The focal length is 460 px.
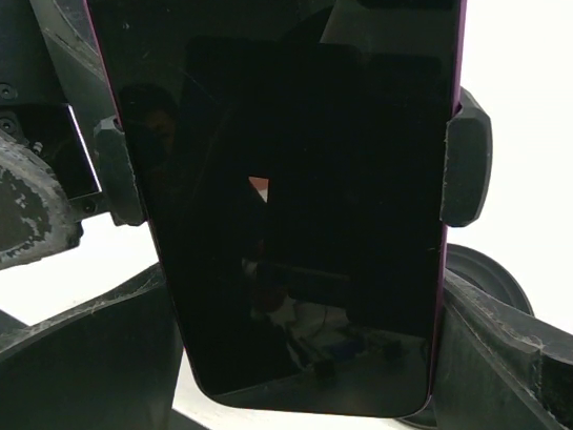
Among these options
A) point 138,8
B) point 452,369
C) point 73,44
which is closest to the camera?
point 138,8

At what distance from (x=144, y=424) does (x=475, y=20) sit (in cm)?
38.3

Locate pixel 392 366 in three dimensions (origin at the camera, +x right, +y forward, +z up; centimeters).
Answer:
(2.8, 11.6, -4.0)

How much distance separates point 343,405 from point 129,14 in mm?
108

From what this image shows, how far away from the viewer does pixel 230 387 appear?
0.128 m

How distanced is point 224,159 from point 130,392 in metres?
0.058

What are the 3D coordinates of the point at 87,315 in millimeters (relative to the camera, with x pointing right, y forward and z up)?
(-41, 97, -21)

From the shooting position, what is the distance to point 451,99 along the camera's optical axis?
0.086 m

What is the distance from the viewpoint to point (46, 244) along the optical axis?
0.099 m

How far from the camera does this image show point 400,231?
0.101 m

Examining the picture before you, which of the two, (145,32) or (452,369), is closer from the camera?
(145,32)

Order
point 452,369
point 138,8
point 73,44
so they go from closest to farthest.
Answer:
point 138,8, point 452,369, point 73,44

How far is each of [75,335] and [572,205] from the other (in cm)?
28.9

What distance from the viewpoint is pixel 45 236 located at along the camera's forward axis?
9.9 cm

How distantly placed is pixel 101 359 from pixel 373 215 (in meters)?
0.063

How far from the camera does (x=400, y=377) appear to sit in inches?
4.63

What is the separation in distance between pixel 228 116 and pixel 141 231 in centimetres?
33.8

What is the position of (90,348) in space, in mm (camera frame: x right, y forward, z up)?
(-37, 87, -25)

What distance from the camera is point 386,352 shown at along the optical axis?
115mm

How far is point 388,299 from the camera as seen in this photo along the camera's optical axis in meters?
0.108

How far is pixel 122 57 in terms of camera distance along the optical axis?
0.092 meters

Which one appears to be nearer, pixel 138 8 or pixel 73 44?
pixel 138 8
